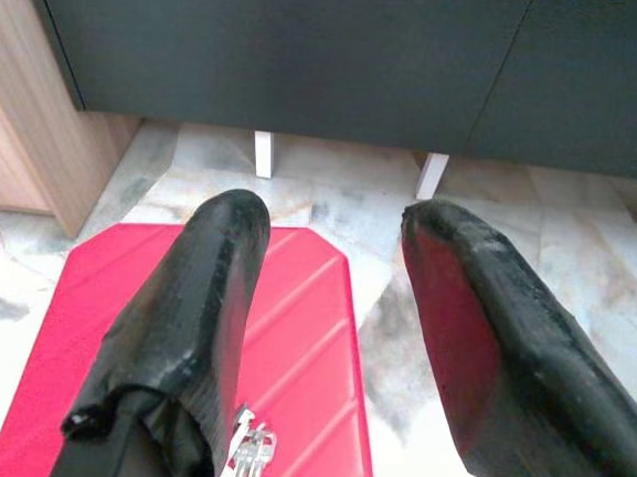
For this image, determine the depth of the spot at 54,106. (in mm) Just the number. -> 785
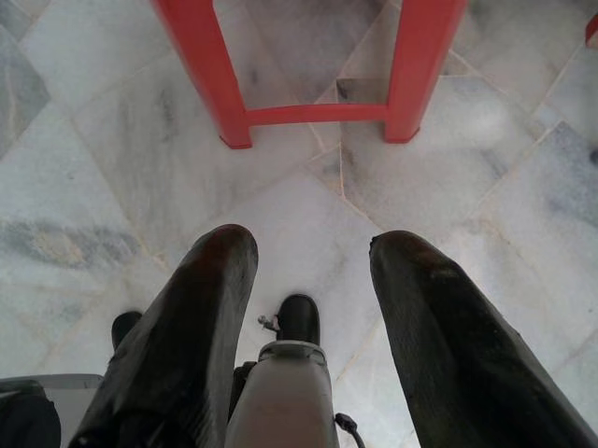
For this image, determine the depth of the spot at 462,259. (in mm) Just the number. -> 629
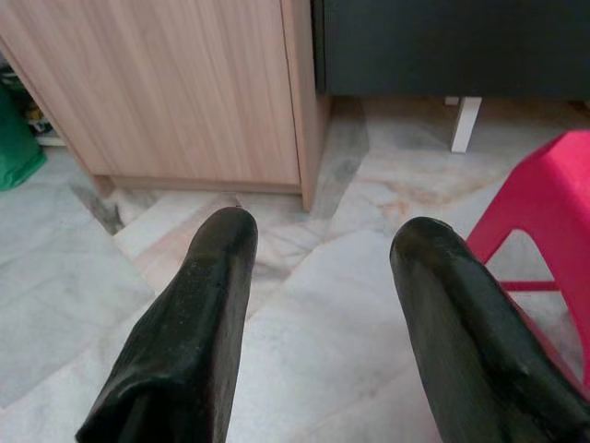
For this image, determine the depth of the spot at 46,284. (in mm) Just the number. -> 812
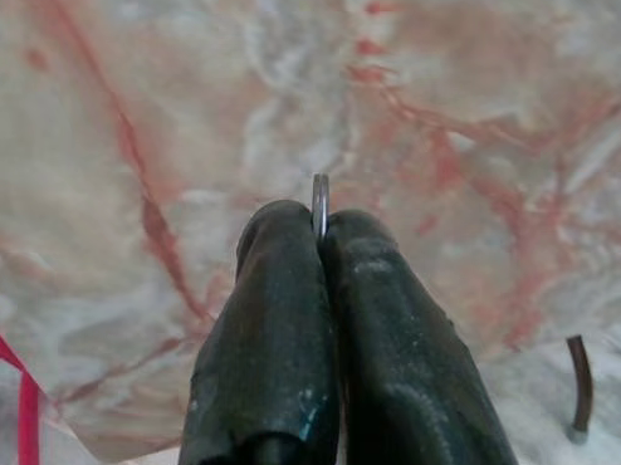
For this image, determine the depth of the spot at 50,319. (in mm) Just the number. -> 351
